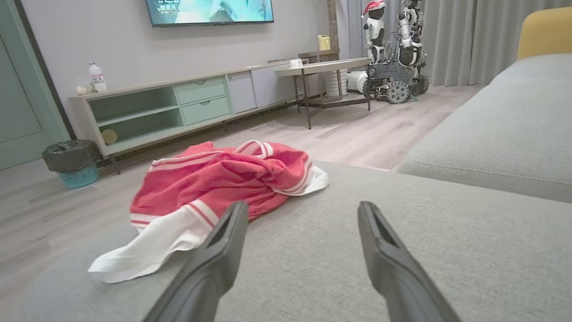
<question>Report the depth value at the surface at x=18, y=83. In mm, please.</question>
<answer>I'd say 2122mm.</answer>
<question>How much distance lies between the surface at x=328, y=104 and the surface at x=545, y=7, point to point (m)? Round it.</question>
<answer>Just about 2.22m.</answer>
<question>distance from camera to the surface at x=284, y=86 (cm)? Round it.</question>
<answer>272cm.</answer>
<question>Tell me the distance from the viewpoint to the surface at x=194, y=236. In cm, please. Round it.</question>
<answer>I'd estimate 31cm.</answer>
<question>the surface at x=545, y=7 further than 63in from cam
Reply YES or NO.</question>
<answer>YES</answer>
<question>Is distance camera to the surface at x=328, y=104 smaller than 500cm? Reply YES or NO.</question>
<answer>YES</answer>
